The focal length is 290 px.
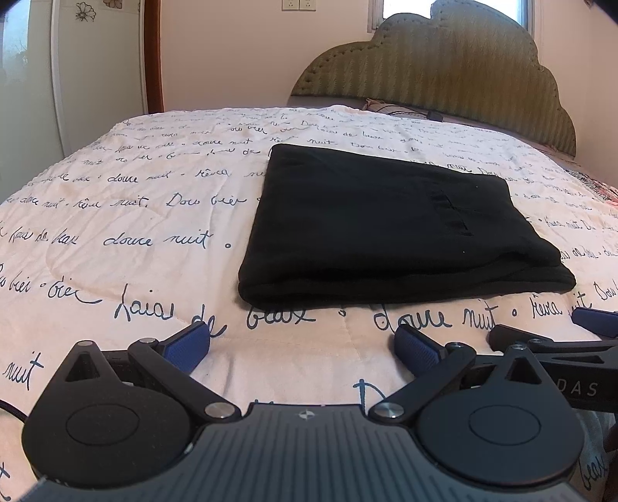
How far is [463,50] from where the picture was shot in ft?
3.57

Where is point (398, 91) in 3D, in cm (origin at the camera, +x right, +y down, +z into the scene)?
(49.6, -91.1, 127.8)

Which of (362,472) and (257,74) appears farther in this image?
(257,74)

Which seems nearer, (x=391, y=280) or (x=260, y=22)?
(x=391, y=280)

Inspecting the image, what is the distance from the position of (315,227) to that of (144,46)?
1.62 meters

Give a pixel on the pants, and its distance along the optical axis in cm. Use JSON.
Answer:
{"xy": [386, 232], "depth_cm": 18.4}

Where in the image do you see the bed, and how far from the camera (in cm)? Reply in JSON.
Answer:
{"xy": [116, 216], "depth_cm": 22.2}

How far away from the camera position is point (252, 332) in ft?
0.49

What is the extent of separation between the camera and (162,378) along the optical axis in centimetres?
7.2

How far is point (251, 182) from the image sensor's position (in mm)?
287

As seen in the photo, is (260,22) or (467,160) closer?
(467,160)

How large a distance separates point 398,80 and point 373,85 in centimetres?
14.2

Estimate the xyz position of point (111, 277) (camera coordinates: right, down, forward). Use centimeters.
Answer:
(-12.9, 1.0, 16.0)

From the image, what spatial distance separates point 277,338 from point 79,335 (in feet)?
0.38

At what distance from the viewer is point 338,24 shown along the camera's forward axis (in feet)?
3.58

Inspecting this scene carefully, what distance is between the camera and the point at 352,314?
0.16 m

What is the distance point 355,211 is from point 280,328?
0.335 feet

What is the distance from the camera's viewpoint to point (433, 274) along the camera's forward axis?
166 millimetres

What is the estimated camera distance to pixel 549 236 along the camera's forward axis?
246 mm
